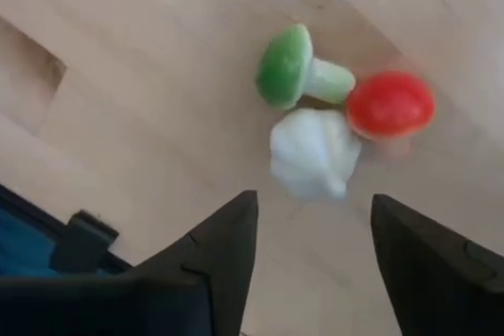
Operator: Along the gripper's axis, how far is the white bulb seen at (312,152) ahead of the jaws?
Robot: 1.5 centimeters.
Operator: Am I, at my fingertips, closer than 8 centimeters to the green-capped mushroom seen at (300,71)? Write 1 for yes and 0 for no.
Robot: 1
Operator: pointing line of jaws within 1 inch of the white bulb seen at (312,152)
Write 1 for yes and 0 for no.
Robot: 1
